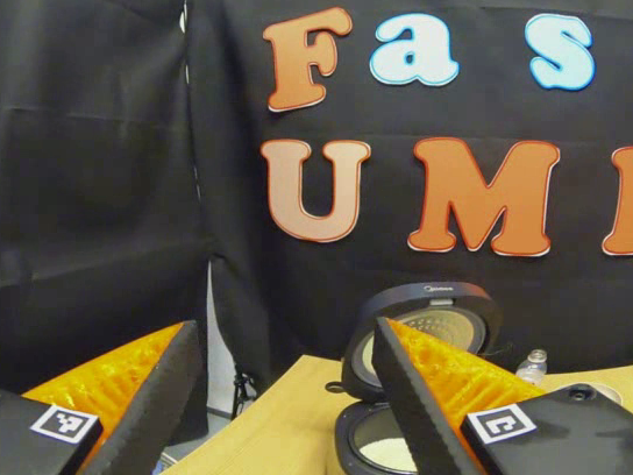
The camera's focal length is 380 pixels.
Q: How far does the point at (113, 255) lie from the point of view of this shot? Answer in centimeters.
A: The point at (113, 255) sits about 82.4 cm away.
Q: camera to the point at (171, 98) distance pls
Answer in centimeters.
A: Roughly 101.0 cm from the viewpoint.
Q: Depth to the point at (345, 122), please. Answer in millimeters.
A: Around 945 mm.
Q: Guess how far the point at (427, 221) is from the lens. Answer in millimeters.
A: It's about 916 mm away.
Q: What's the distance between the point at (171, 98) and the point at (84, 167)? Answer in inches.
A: My estimate is 16.9 in.
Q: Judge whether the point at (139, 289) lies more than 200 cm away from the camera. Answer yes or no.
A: no
